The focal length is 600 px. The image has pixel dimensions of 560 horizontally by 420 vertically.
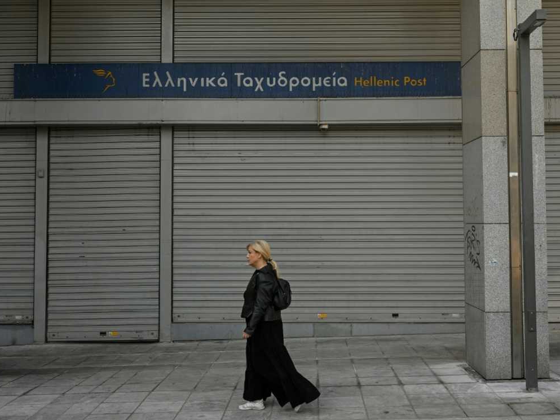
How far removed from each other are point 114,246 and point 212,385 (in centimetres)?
424

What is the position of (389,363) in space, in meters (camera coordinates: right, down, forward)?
(1.57, 2.21, 8.57)

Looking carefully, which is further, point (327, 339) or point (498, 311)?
point (327, 339)

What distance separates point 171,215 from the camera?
10905 mm

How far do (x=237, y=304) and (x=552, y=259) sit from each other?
19.1 ft

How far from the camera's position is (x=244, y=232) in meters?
10.9

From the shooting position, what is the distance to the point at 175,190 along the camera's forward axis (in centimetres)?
1097

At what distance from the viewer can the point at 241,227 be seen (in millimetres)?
10937

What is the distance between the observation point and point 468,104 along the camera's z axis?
8.06 meters

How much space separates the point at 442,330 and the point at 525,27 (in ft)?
18.8

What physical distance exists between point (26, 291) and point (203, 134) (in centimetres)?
431

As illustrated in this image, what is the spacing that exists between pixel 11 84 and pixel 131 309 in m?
4.73

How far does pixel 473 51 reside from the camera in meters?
7.81

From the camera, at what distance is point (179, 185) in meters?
11.0

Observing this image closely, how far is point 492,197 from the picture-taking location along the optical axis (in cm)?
744

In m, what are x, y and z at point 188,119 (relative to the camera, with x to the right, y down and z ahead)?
(-1.65, -1.63, 10.77)

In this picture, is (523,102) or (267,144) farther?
(267,144)

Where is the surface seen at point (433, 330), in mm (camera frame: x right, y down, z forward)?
(2769, 2179, 10732)

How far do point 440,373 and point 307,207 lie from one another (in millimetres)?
4124

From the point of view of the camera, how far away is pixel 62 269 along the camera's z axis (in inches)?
432
